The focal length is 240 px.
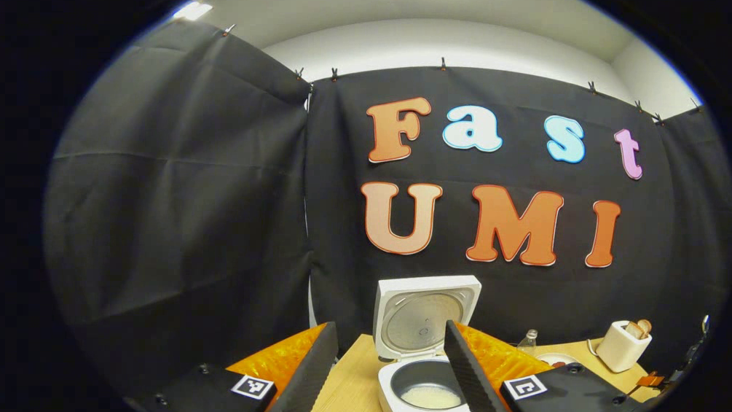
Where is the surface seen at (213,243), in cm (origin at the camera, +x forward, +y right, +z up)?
(57.6, -45.5, -11.0)

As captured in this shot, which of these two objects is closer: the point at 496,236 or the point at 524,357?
the point at 524,357

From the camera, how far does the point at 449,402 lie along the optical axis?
13.89 inches

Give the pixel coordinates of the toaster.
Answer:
[620, 344]

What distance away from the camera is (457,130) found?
76.4cm

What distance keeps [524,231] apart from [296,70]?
4.503ft

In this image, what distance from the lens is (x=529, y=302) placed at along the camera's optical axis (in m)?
0.622

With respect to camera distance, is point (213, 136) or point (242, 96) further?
point (242, 96)

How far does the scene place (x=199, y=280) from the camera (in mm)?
506

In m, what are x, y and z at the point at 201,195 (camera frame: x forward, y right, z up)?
(0.548, -0.474, 0.051)

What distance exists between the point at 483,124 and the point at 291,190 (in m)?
0.804

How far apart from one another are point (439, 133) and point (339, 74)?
625mm

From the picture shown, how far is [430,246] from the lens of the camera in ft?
2.547

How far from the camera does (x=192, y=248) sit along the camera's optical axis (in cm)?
50.3

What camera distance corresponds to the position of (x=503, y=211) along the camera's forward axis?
0.686 m

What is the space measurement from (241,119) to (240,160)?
172 mm

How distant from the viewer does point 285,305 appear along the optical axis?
2.708 feet

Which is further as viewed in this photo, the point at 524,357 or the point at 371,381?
the point at 371,381
